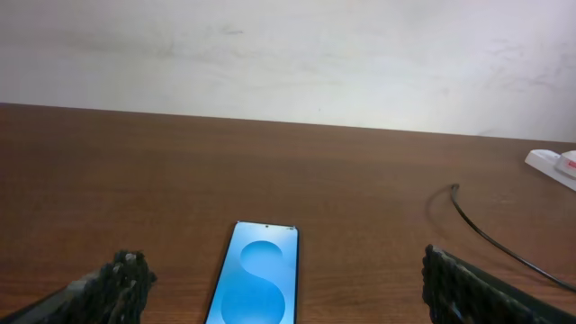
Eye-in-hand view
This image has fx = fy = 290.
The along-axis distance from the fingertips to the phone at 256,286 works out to 13 centimetres.
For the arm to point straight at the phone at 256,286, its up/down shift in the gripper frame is 16 centimetres down.
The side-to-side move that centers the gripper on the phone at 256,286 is 3 centimetres left.
